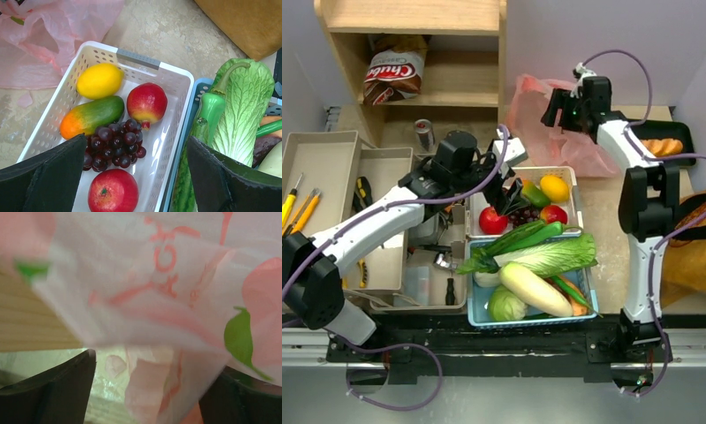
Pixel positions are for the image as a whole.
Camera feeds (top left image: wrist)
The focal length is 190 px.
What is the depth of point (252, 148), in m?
0.25
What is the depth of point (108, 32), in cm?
44.7
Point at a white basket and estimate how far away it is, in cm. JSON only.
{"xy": [137, 59], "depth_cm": 33.0}
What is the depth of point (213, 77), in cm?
42.1
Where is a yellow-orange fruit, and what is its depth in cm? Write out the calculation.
Pixel: (98, 80)
Endpoints: (76, 87), (123, 74)
Apparent size = √((123 - 76)² + (87 - 74)²) = 49 px
Real size ≈ 9.1 cm
Distance from the camera = focal length · real size / apparent size = 190 · 9.1 / 49 = 35.3 cm
